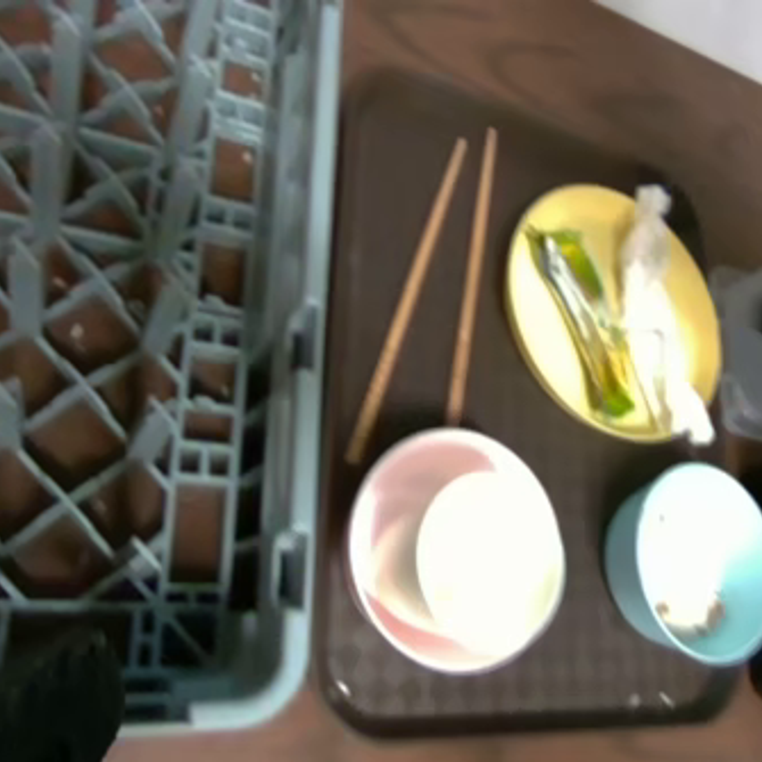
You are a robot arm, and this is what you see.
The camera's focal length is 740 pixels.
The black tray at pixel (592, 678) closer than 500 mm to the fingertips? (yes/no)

yes

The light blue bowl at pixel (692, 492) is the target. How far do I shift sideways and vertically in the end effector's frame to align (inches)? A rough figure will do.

right by 6, down by 8

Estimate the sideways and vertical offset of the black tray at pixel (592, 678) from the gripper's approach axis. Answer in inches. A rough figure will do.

right by 3, down by 11

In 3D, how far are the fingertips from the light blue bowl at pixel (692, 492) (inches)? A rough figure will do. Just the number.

17

